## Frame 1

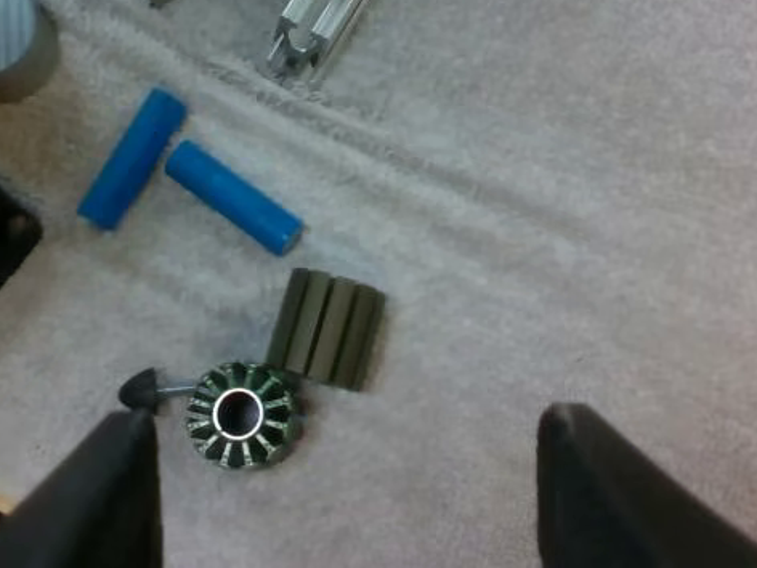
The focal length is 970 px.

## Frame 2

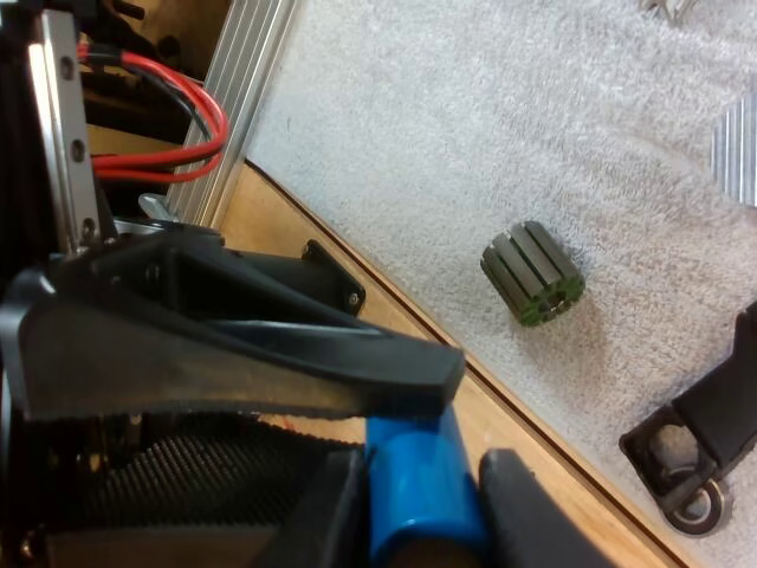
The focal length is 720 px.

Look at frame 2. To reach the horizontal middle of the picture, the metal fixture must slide left.
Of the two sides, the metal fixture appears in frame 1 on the left.
